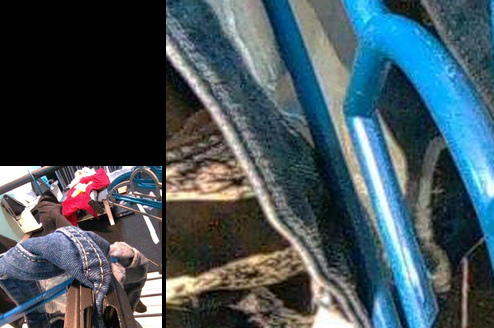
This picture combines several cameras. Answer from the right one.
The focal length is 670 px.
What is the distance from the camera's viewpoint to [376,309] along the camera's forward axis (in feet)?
0.43

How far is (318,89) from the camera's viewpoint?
14.9 centimetres

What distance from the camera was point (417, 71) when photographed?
0.09 metres

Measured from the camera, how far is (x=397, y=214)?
129 mm
